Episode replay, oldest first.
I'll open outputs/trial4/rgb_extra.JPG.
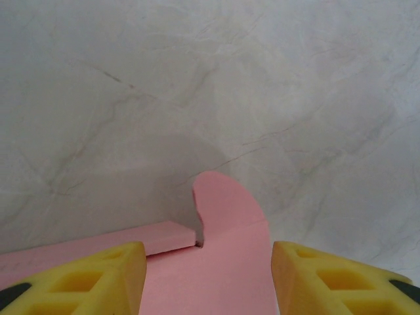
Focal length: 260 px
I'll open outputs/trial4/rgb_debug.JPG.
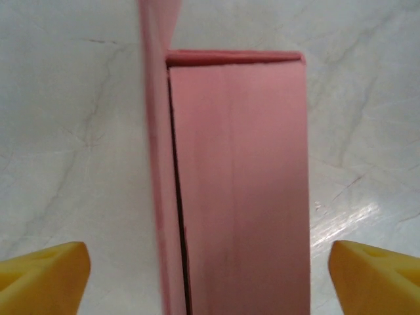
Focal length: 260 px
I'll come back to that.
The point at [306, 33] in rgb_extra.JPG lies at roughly 8.4 inches from the camera.
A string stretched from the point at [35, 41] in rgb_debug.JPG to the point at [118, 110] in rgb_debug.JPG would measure 2.7 inches.
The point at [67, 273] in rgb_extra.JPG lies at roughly 2.7 inches from the camera.
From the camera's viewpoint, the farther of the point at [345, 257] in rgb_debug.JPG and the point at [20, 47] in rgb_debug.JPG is the point at [20, 47] in rgb_debug.JPG.
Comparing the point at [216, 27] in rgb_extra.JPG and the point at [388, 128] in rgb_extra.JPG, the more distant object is the point at [388, 128] in rgb_extra.JPG.
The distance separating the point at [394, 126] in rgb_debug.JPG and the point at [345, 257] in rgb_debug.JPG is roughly 5.4 inches.
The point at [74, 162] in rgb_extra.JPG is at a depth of 5.2 inches.
